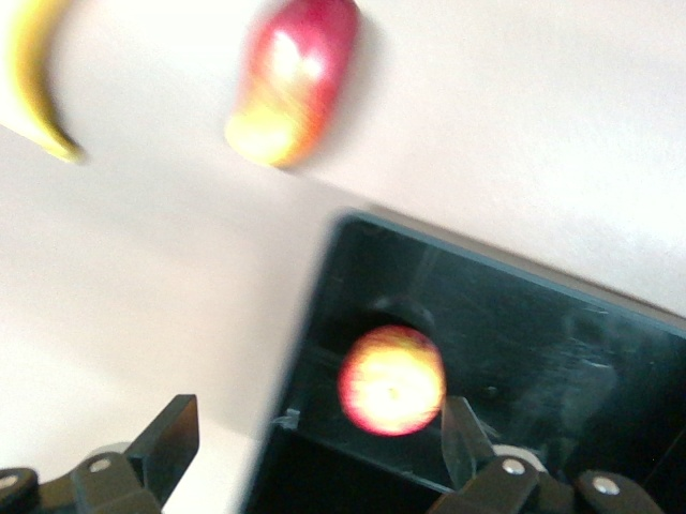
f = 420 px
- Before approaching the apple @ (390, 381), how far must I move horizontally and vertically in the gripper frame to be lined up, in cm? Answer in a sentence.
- Go 4.0 cm to the right and 3.0 cm down.
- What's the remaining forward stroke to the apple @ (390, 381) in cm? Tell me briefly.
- Close to 11.6 cm.
